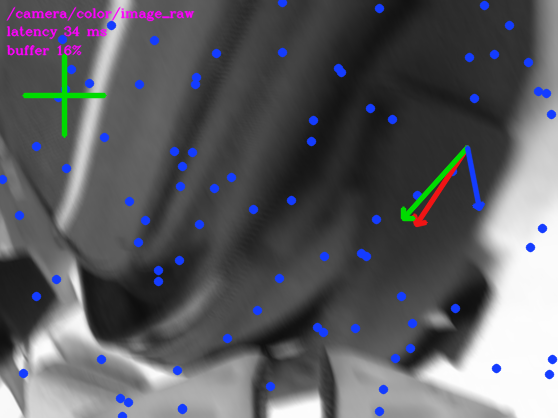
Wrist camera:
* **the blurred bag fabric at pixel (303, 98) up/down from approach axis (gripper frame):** Up 46 mm
